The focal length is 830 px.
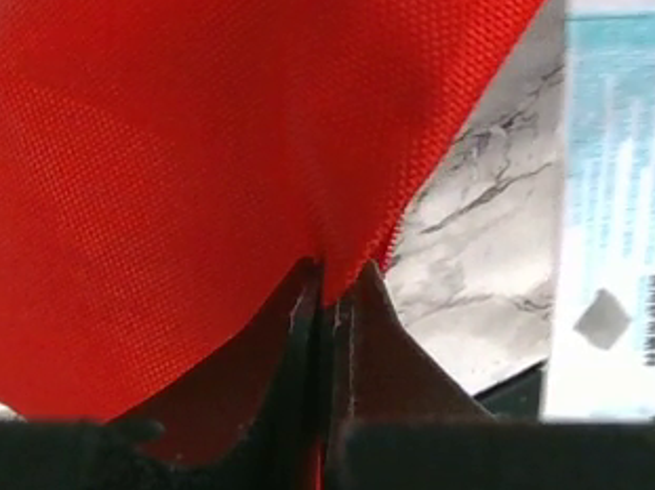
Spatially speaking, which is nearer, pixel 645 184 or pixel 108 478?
pixel 108 478

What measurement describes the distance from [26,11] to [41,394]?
0.088 m

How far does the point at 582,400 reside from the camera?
0.606 ft

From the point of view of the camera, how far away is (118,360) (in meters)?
0.183

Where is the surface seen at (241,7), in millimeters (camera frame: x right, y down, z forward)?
(-15, -41, 142)

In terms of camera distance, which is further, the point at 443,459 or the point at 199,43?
the point at 199,43

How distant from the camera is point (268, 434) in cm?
7.4

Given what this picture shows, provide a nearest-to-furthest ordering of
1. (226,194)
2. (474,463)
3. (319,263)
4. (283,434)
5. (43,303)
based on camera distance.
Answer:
1. (474,463)
2. (283,434)
3. (319,263)
4. (226,194)
5. (43,303)

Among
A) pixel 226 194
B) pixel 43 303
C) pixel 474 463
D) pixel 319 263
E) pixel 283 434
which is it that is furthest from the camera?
pixel 43 303

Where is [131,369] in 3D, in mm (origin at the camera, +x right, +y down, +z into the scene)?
(-42, 26, 182)

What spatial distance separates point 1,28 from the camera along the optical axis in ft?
0.561

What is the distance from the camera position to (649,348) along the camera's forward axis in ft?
0.585

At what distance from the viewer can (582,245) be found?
17.0cm

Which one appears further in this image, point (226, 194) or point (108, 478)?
point (226, 194)

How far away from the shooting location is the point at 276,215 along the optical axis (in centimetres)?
14.8

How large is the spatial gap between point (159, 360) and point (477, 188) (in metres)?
0.123

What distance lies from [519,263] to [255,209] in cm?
15.0

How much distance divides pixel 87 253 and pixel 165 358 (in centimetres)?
2.8

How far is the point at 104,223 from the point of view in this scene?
17.5 cm

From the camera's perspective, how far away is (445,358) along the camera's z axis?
289mm

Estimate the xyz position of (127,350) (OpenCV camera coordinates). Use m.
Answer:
(-0.042, 0.022, 0.181)

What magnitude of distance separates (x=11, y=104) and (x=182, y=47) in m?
0.045
